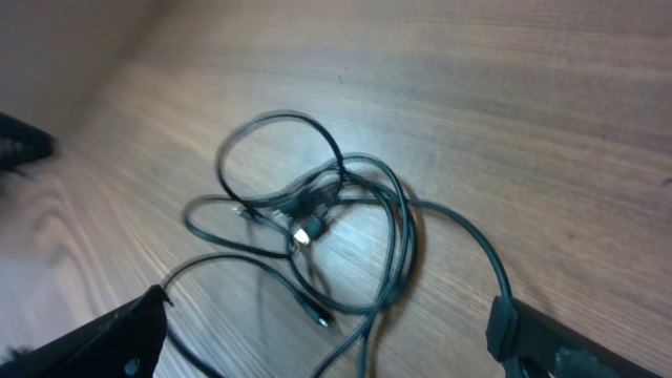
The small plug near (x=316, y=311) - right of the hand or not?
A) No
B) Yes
A
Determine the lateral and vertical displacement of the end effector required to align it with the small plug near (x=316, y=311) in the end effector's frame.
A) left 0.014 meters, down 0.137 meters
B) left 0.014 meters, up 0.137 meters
A
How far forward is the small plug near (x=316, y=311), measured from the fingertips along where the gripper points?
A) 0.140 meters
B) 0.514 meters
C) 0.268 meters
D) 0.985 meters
A
